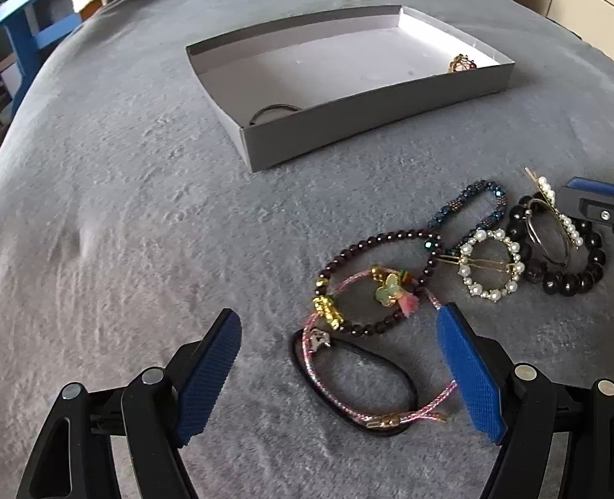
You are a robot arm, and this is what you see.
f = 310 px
Could you estimate how far the spot at (120,449) is from the camera?
Answer:
approx. 10.8cm
From where this photo was taken, how far away is the spot at (359,149)?
Answer:
approx. 20.4cm
Please give distance of the grey box @ (370,123) from the spot at (120,449).
Answer:
approx. 25.1cm
Taking depth into account, what's the distance between the spot at (280,488) and the spot at (189,357)?
Answer:
approx. 7.3cm
